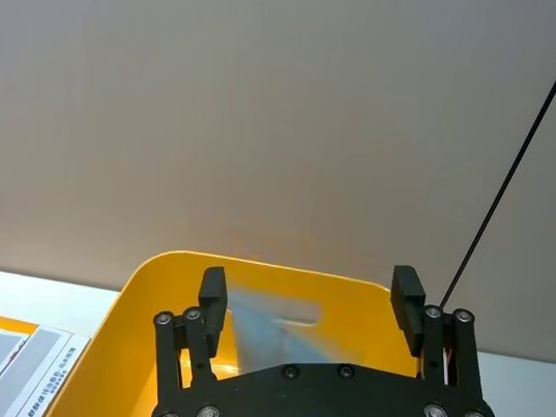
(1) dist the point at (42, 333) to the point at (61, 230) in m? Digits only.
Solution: 0.153
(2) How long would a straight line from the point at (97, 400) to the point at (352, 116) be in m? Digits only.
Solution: 0.247
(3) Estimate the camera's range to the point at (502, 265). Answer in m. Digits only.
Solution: 0.338
